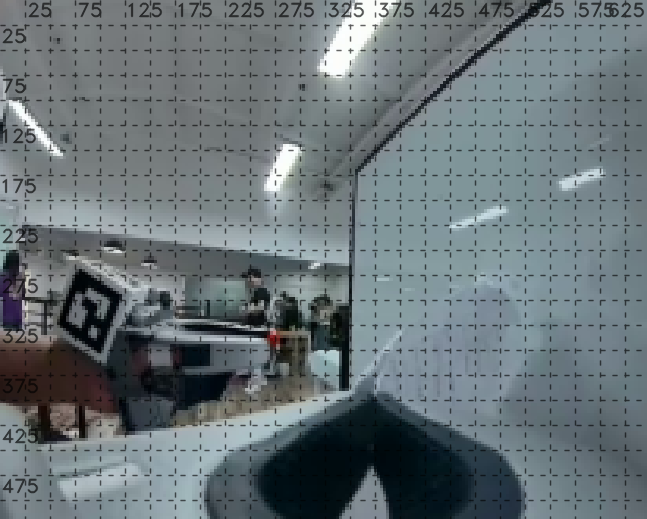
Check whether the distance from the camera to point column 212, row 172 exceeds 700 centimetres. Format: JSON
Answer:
{"value": false}
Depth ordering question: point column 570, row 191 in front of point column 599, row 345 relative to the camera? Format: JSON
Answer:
{"value": false}
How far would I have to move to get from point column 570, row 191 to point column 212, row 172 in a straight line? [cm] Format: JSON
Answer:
{"value_cm": 481.3}
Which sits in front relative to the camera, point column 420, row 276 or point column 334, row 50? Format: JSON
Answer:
{"value": "point column 420, row 276"}
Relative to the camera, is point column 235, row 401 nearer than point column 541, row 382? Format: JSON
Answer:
{"value": false}
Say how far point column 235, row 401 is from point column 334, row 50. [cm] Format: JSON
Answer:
{"value_cm": 379.1}
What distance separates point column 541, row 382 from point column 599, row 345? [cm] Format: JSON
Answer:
{"value_cm": 8.3}
